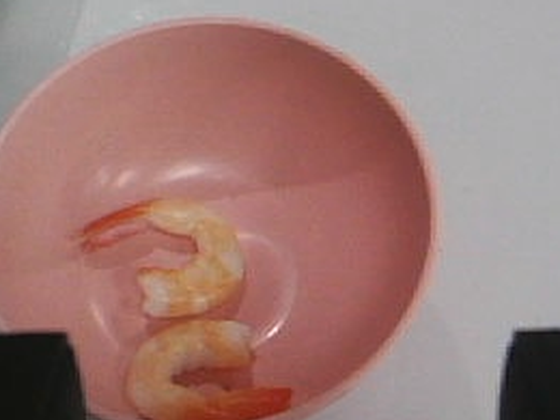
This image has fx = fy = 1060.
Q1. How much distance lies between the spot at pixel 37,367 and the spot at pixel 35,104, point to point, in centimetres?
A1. 23 cm

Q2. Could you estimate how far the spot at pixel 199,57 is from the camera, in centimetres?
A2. 34 cm

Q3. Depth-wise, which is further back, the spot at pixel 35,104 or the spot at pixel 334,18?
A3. The spot at pixel 334,18

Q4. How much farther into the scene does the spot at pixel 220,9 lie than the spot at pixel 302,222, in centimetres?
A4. 6 cm

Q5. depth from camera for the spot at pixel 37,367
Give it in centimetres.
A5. 10 cm

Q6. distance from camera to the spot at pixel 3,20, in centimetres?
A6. 41 cm

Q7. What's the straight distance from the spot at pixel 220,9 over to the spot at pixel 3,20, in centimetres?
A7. 8 cm

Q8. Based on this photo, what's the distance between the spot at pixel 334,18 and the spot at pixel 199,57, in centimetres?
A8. 9 cm

